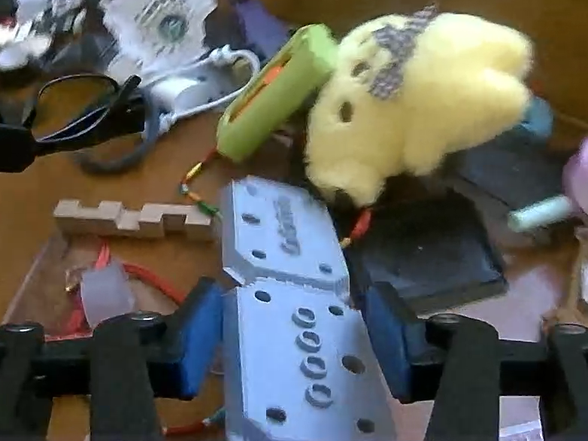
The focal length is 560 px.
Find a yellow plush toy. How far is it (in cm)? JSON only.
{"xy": [422, 88], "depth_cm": 20.9}
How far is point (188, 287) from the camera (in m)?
0.22
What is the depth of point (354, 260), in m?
0.22
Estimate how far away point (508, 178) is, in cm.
22.8
